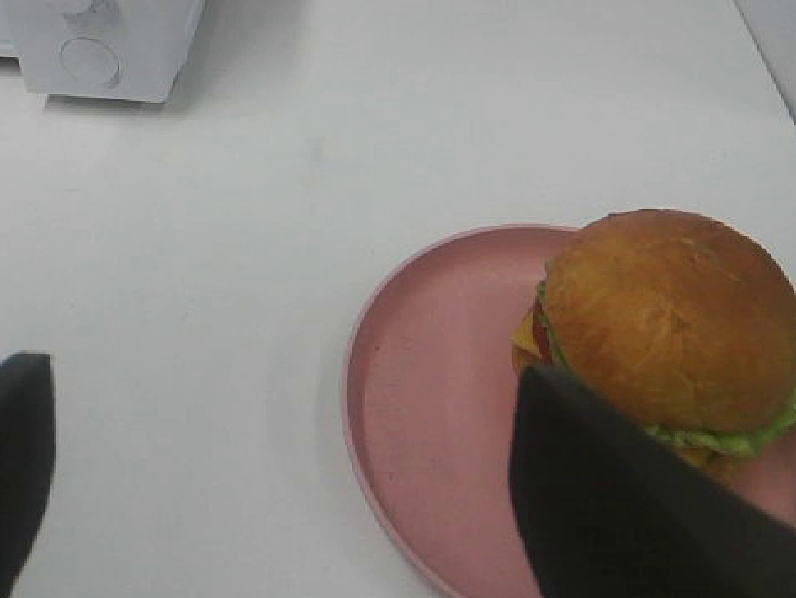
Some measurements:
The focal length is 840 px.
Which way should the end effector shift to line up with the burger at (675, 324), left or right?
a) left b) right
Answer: b) right
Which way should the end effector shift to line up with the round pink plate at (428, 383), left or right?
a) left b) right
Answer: b) right
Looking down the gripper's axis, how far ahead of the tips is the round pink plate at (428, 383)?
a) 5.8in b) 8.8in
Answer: b) 8.8in
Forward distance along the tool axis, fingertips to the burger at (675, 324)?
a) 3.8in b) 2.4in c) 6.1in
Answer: c) 6.1in
